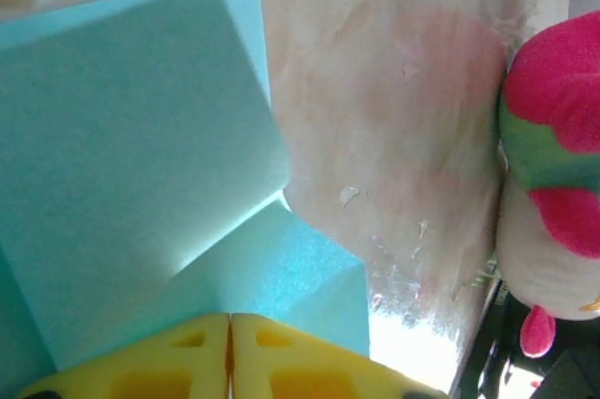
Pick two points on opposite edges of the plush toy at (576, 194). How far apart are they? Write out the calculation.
Physical size ≈ 17.5 cm
Endpoints: (574, 318), (580, 17)
Apparent size = √((580 - 574)² + (318 - 17)²) = 301 px
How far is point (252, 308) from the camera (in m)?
0.100
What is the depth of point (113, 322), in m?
0.075
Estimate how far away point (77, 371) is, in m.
0.070
